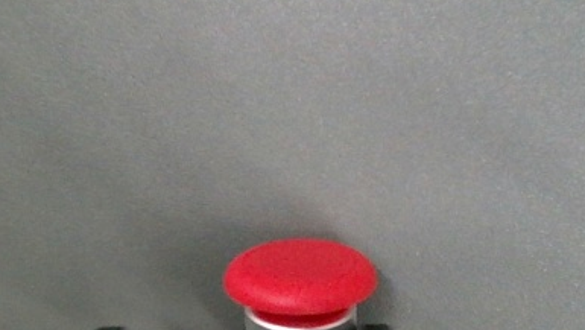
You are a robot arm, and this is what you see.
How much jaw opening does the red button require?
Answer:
approximately 38 millimetres
